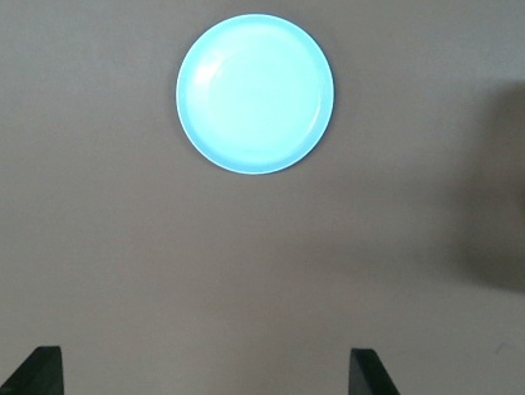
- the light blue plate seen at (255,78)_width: 18.5 cm
